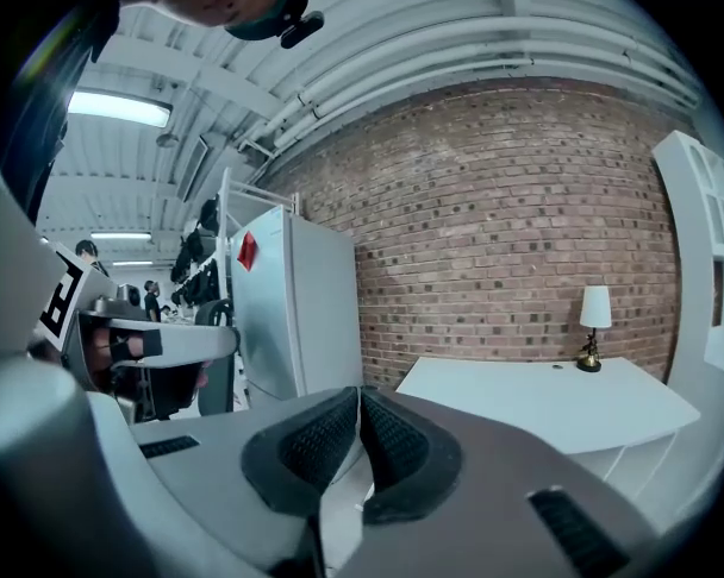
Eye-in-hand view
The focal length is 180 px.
1. How far is pixel column 320, row 290 from where the picture was taken?
1: 1676 millimetres 2: 824 millimetres
2
2. Compute the depth of pixel column 412, row 142 in camera coordinates.
1: 1558 millimetres 2: 941 millimetres
2
3. Is pixel column 361, row 234 at less than 700 millimetres from the camera?
1: Yes 2: No
2
4. What depth would a depth sensor at the camera report for pixel column 392, row 243?
1: 1051 millimetres 2: 664 millimetres 3: 1664 millimetres 4: 2634 millimetres
1
